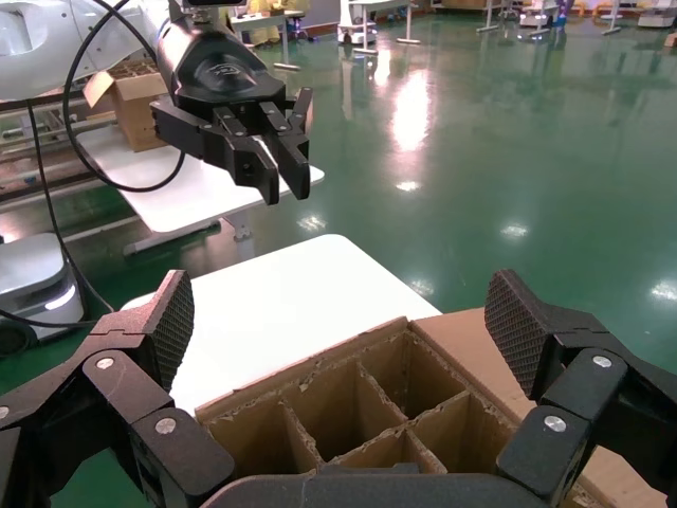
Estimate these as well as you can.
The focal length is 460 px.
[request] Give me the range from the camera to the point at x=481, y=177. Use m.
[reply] The depth is 2.58 meters.
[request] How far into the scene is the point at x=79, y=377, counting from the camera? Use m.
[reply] The depth is 0.10 meters.
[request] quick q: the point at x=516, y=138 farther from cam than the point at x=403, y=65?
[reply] no
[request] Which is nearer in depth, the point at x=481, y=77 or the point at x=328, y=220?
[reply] I'd say the point at x=328, y=220.
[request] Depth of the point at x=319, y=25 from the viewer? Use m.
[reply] I'd say 5.84 meters.
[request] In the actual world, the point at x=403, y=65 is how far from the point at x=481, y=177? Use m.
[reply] About 2.39 meters, straight-line.
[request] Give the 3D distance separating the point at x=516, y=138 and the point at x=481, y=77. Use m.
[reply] roughly 1.31 meters
